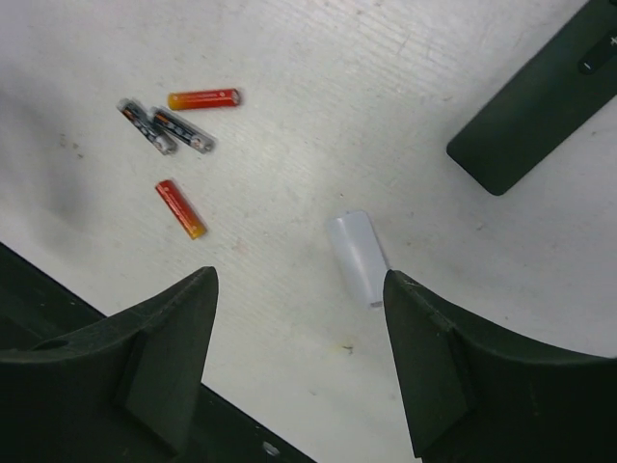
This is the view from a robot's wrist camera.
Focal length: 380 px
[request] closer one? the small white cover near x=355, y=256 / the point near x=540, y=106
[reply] the point near x=540, y=106
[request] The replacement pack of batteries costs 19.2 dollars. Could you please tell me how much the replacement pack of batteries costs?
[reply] The replacement pack of batteries costs 19.2 dollars.
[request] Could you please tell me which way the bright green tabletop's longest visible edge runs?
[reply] The tabletop is whitish, not green; its visible edge runs diagonally.
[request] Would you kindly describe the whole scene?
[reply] Two dark gripper fingers reach in over a pale, slightly marked surface. Four small batteries, two reddish-orange and two dark with silvery parts, lie at the upper left, and a small white rounded piece lies near the centre. A long dark flat object extends out of view at the upper right.
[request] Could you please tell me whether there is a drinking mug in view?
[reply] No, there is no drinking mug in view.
